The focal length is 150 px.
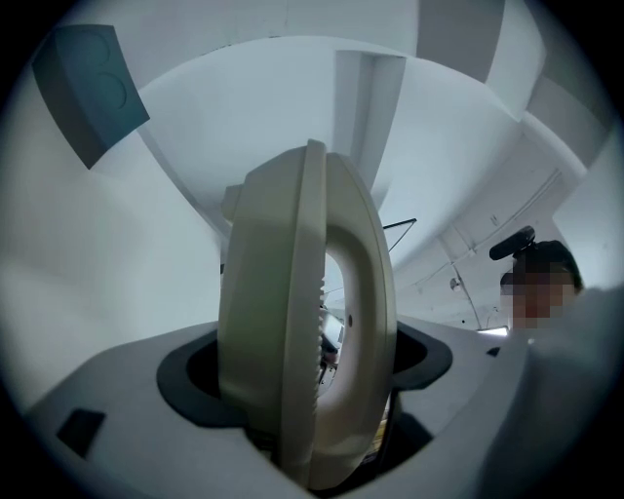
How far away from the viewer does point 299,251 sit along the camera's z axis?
0.213ft

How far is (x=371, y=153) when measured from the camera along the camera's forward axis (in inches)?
20.08

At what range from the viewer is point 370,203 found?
0.265 ft

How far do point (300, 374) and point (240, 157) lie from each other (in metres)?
0.63

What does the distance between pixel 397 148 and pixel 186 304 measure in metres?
0.84

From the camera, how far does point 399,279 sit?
2488 millimetres

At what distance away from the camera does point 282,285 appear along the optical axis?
64mm

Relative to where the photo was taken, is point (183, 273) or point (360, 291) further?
point (183, 273)

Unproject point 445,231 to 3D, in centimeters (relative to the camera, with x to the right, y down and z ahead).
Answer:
(161.7, -19.4, 143.1)

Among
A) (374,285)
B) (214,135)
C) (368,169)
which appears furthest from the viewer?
(368,169)

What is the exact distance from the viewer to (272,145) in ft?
1.55

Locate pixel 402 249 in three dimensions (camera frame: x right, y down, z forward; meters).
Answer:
(1.045, 0.031, 1.555)

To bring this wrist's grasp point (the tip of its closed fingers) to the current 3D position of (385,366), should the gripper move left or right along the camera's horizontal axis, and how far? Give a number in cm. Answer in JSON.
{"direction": "right", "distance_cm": 2.9}

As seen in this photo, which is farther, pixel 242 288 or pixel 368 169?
pixel 368 169

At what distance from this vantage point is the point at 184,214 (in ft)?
1.16

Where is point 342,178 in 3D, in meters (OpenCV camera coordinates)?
(0.019, -0.043, 0.086)

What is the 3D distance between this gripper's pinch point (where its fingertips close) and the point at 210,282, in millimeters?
496

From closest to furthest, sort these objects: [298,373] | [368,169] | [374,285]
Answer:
1. [298,373]
2. [374,285]
3. [368,169]

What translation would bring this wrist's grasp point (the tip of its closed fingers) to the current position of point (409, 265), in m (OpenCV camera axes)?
(1.600, 0.247, 2.045)

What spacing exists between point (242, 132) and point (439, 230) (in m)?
1.99

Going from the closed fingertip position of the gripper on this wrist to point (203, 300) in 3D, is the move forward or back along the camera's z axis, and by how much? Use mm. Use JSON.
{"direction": "forward", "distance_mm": 267}

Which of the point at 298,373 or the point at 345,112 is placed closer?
the point at 298,373

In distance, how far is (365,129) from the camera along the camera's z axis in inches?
18.99

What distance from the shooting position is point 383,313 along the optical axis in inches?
2.56

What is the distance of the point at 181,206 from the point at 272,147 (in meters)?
0.37

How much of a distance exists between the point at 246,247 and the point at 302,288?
3.5 centimetres
